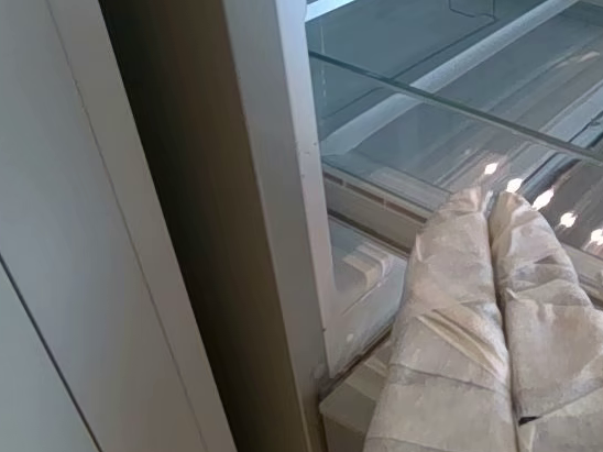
Estimate the distance from the camera to point [577, 9]. Tell me briefly.
Answer: Looks like 65.1 cm.
Now determine: point [88, 349] or point [528, 102], which is farther from the camera? Tell me briefly.
Answer: Probably point [528, 102].
I need the depth offset of point [277, 447] relative to point [139, 17], please. Tell me briefly.
Answer: 16.3 cm farther.
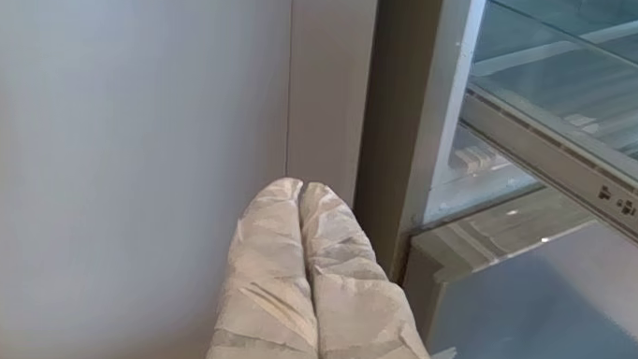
Estimate the distance from the camera to point [82, 350]. Tell me briefly.
Answer: Looks like 43.6 cm.
Now determine: point [78, 202] or point [204, 283], which is farther from the camera? Tell me briefly.
Answer: Probably point [204, 283].
I need the depth offset of point [177, 268] relative to point [74, 20], please. Tell me briefly.
Answer: 13.3 cm farther.
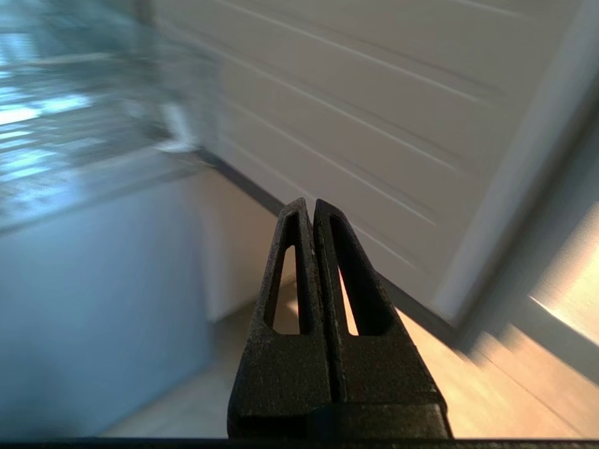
Estimate the distance from the camera to point [521, 144]. Tell me briefly.
Answer: Looks like 27.6 cm.
Now determine: point [545, 125] or point [317, 184], which is farther from the camera? Tell me briefly.
Answer: Probably point [317, 184].
I need the depth offset of point [541, 166] relative to point [571, 46], please. Tell me briefly.
Answer: 4.2 cm farther.
